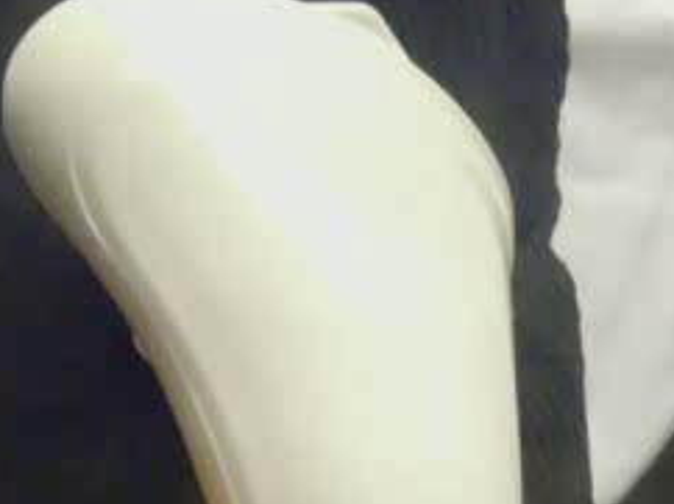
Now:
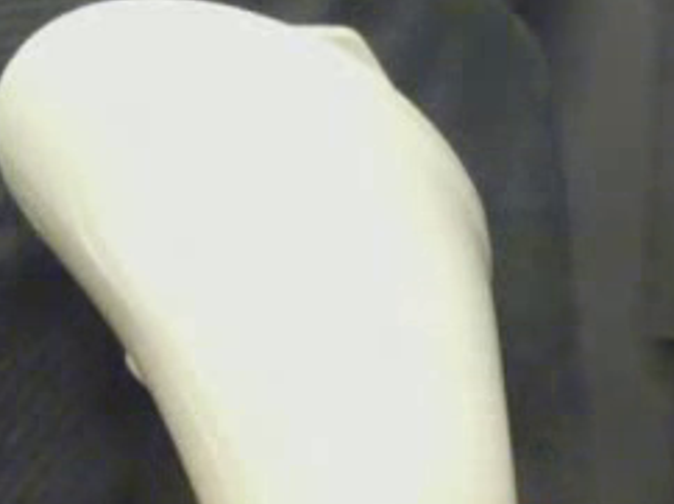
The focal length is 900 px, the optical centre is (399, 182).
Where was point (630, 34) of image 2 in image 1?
out of view
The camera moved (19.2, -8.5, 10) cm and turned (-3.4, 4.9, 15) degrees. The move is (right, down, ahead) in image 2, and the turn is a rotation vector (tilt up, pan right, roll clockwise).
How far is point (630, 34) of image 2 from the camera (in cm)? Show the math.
Same point in image 1: out of view, so can't triangulate
Estimated depth ≈ 77.1 cm
